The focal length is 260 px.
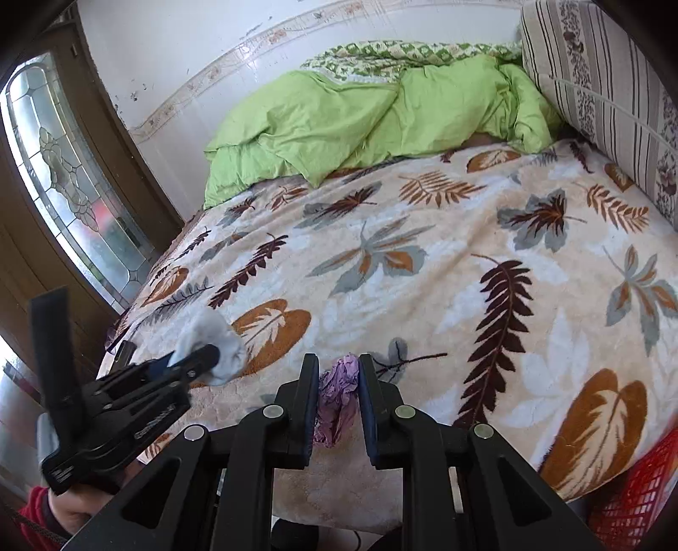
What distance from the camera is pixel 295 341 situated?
270 mm

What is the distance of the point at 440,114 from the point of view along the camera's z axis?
18.63 inches

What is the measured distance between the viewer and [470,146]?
50.4 centimetres

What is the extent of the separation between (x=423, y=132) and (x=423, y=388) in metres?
0.58

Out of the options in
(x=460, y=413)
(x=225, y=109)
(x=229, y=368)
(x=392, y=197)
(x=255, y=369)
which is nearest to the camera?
(x=460, y=413)

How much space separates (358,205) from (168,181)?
1.13 meters

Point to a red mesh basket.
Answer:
(636, 500)

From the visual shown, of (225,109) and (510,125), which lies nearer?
(510,125)

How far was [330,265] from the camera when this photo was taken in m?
0.35

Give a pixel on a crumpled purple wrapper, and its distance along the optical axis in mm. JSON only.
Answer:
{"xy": [337, 403], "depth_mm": 110}

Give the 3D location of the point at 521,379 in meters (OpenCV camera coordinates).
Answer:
(0.143, 0.067, 0.153)

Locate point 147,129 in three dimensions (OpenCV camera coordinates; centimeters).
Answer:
(-91.2, -79.8, 83.6)

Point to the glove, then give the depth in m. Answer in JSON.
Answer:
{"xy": [220, 339], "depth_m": 0.201}

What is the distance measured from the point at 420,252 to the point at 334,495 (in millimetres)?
277

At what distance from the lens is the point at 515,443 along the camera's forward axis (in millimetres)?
127

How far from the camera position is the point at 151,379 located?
0.17 meters

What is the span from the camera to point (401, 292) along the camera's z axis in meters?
0.27

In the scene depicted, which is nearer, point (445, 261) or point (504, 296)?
point (504, 296)

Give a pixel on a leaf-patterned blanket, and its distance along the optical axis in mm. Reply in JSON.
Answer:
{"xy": [424, 263], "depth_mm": 287}

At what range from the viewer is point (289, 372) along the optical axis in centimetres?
24.2

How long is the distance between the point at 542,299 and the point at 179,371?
31.2 centimetres
